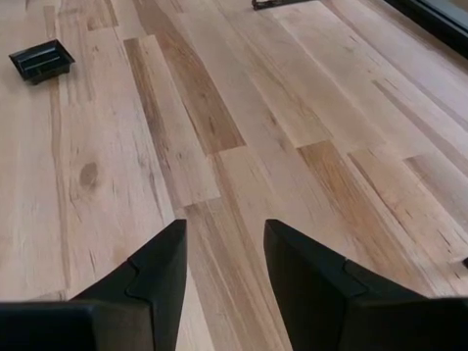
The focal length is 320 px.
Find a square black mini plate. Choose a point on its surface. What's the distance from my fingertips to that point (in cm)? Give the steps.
Where the fingertips would meet: at (231, 230), depth ≈ 10.9 cm
Square black mini plate: at (42, 62), depth ≈ 38.1 cm
Forward = object depth − fingertip depth = 38.1 − 10.9 = 27.2 cm
Right of the fingertips ≈ -20.2 cm
Down from the fingertips ≈ -15.6 cm
Straight-line distance = √(forward² + right² + down²) = √(27.2² + (-20.2)² + (-15.6)²) = 37.3 cm
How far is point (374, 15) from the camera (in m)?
0.46
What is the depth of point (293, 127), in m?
0.33
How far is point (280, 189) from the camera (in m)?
0.28
